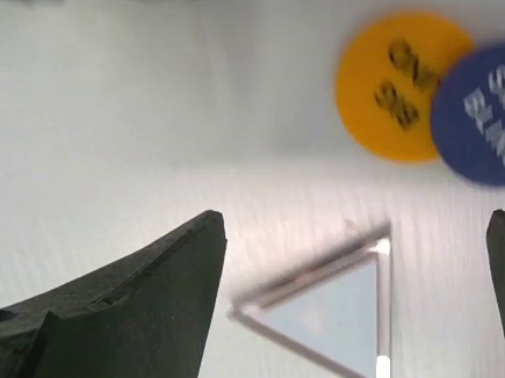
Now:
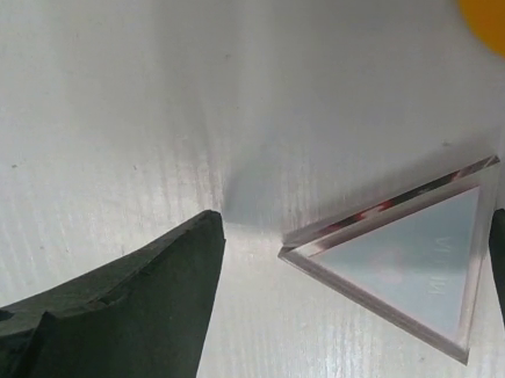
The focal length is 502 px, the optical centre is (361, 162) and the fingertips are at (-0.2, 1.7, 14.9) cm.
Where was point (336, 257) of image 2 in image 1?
[274, 314]
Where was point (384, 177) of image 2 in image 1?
[306, 249]
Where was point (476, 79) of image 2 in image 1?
[365, 173]
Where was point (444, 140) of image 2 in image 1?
[347, 220]
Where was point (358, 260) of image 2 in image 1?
[290, 316]
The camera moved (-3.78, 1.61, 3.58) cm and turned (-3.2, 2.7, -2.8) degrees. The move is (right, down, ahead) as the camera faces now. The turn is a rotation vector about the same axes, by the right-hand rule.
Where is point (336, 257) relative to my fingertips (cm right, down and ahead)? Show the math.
In image 1: (274, 314)
Lens distortion: small
With the camera's turn undone = (274, 314) rotated by (3.2, -2.7, 2.8) degrees = (244, 280)
Parallax in x = 244 - 336 = -92 px
Pixels from centre = 244 - 361 = -117 px
Depth = (focal length · move right - pixels from centre · move ahead) / parallax = (502 · (-3.78) - (-117) · 3.58) / (-92) = (-1897.56 - (-418.86)) / (-92) = -1478.7 / (-92) = 16.1 cm
Right of the camera = (x - centre x) · depth / focal length = (336 - 361) · 16.1 / 502 = -0.8 cm
Down from the camera = (y - centre y) · depth / focal length = (257 - 162) · 16.1 / 502 = 3.0 cm
Offset = (right, down, depth) - fingertips = (-0.8, 3.0, 16.1) - (-0.2, 1.7, 14.9) = (-0.6, 1.3, 1.2) cm
Would closing now pinch that exact spot? maybe
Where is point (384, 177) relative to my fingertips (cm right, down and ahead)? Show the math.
In image 1: (306, 249)
Lens distortion: small
With the camera's turn undone = (306, 249) rotated by (3.2, -2.7, 2.8) degrees = (279, 217)
Parallax in x = 279 - 384 = -105 px
Pixels from centre = 279 - 361 = -82 px
Depth = (focal length · move right - pixels from centre · move ahead) / parallax = (502 · (-3.78) - (-82) · 3.58) / (-105) = (-1897.56 - (-293.56)) / (-105) = -1604 / (-105) = 15.3 cm
Right of the camera = (x - centre x) · depth / focal length = (384 - 361) · 15.3 / 502 = 0.7 cm
Down from the camera = (y - centre y) · depth / focal length = (177 - 162) · 15.3 / 502 = 0.5 cm
Offset = (right, down, depth) - fingertips = (0.7, 0.5, 15.3) - (-0.2, 1.7, 14.9) = (0.9, -1.2, 0.4) cm
Would closing now pinch that exact spot? maybe
